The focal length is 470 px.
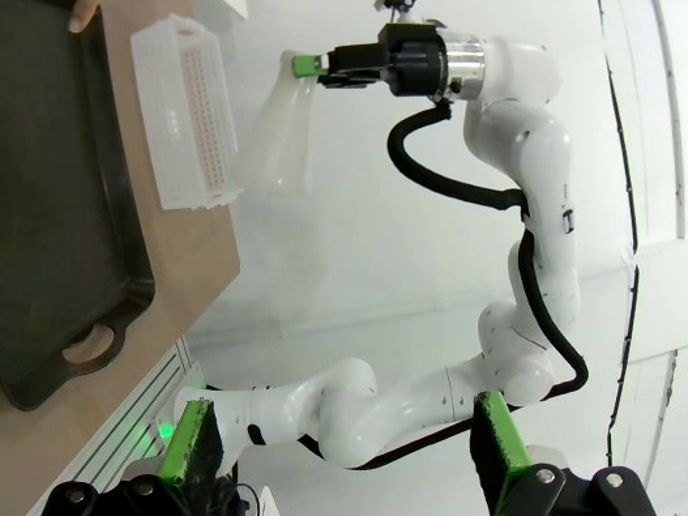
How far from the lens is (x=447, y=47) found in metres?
0.52

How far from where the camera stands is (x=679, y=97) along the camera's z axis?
1.26 metres

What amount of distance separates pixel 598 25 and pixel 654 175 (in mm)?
538

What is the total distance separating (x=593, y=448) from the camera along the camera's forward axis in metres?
1.74

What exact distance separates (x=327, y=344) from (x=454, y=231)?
24.43 inches

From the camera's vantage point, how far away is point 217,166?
781 mm

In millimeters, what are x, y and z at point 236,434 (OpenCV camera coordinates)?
(-209, 346, 868)

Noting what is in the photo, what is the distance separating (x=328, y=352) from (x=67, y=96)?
1424 millimetres

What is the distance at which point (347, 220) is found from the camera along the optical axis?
5.087 feet

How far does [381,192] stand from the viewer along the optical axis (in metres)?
1.51

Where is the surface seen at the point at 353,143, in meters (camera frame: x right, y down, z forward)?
(0.030, -0.361, 1.460)

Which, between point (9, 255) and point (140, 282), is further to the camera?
point (140, 282)

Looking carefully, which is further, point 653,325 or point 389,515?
point 389,515

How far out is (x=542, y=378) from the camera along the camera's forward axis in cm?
69.7

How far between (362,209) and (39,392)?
1.28 meters

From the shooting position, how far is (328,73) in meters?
0.52

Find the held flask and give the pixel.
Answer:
(280,152)
